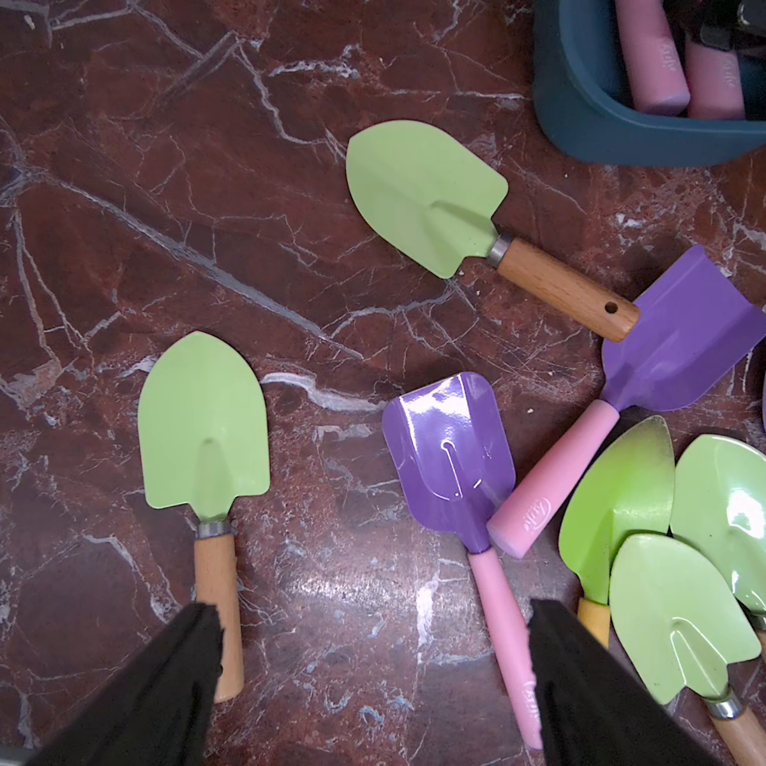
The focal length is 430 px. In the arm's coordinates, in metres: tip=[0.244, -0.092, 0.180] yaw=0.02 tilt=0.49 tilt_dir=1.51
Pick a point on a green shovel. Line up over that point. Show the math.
Green shovel: at (202, 416)
Spot straight below the gripper: (359, 472)
Offset right in the picture ≈ -0.094 m
Offset up in the picture ≈ 0.034 m
Picture right, in the arm's axes = (cos(yaw), sin(yaw)) = (cos(0.02), sin(0.02)) = (1.000, 0.020)
Picture up, in the arm's axes = (-sin(yaw), cos(yaw)) = (-0.020, 1.000)
Move = offset right × picture right + offset up × picture up = -0.094 × (1.000, 0.020) + 0.034 × (-0.020, 1.000) = (-0.095, 0.032) m
Target = tip + move = (0.244, -0.092) + (-0.095, 0.032) = (0.149, -0.060) m
Distance to move = √((-0.095)² + 0.032²) = 0.100 m
Lined up before the move (within 0.02 m)? 0.100 ≥ 0.02, so no
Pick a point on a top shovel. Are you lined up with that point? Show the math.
Top shovel: at (427, 193)
Spot straight below the gripper: (359, 472)
Offset right in the picture ≈ 0.042 m
Offset up in the picture ≈ 0.162 m
Picture right, in the arm's axes = (cos(yaw), sin(yaw)) = (cos(0.02), sin(0.02)) = (1.000, 0.020)
Picture up, in the arm's axes = (-sin(yaw), cos(yaw)) = (-0.020, 1.000)
Move = offset right × picture right + offset up × picture up = 0.042 × (1.000, 0.020) + 0.162 × (-0.020, 1.000) = (0.039, 0.163) m
Target = tip + move = (0.244, -0.092) + (0.039, 0.163) = (0.283, 0.071) m
Distance to move = √(0.039² + 0.163²) = 0.168 m
Lined up (within 0.02 m)? 0.168 ≥ 0.02, so no
